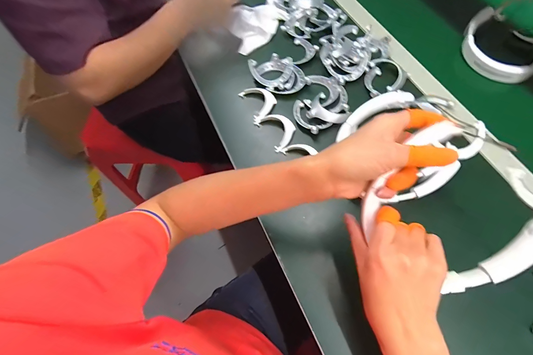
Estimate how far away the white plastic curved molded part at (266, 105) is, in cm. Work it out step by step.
Edges: (239, 93), (258, 124)
True span ~ 6.2 cm
Span in the image = sqrt((258 - 239)**2 + (124 - 93)**2) = 36 px
Focal length ~ 270 px
Distance = focal length * true span / span in the image = 270 * 6.2 / 36 = 46.5 cm
